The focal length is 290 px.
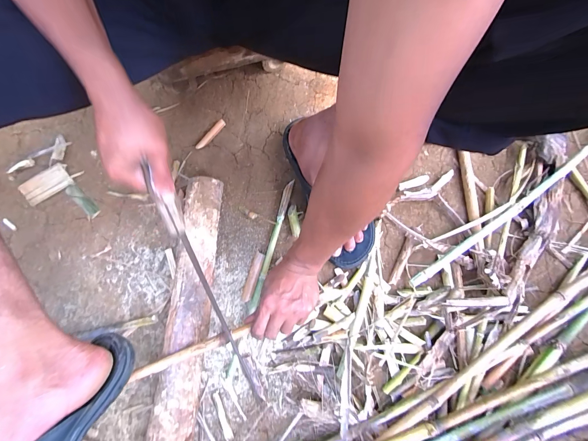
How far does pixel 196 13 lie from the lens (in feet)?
1.06

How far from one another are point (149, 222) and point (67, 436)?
0.32m

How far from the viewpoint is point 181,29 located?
349mm

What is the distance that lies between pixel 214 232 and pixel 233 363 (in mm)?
221

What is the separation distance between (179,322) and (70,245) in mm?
268

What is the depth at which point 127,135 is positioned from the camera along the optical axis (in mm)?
283

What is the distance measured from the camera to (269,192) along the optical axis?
0.55 metres

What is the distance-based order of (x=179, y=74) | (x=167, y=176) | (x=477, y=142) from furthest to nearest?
(x=179, y=74) > (x=167, y=176) > (x=477, y=142)

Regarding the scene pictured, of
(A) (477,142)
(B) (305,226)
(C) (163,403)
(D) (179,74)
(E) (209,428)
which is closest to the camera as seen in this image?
(A) (477,142)

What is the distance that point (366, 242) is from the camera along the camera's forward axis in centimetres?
50.9

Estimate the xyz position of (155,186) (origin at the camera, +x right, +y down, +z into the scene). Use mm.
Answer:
(-151, -37, 315)

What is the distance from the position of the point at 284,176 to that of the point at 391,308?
304 mm

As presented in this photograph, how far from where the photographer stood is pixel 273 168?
1.807 feet

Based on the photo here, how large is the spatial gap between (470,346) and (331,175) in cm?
42.1

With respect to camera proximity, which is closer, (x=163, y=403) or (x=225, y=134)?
(x=163, y=403)

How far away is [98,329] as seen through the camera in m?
0.47

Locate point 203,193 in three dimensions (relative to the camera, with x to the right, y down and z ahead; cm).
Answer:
(-15.1, -4.5, 48.1)

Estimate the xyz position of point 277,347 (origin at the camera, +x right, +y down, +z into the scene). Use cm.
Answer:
(-2.8, 21.5, 48.6)

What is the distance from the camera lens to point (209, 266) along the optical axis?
1.529 feet

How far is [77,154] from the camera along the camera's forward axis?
1.823ft

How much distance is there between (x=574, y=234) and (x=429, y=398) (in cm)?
42.2

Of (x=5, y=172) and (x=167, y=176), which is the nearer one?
(x=167, y=176)

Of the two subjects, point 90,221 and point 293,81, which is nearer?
point 90,221
